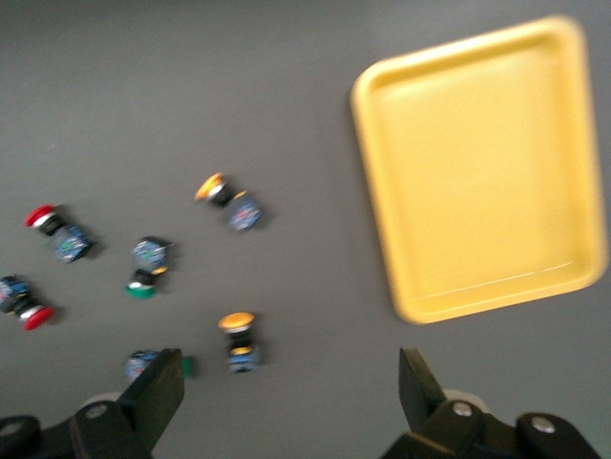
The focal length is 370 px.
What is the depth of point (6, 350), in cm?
55.0
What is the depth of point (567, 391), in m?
0.535
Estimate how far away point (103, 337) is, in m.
0.541
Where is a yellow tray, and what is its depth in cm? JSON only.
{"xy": [475, 129], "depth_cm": 46.7}
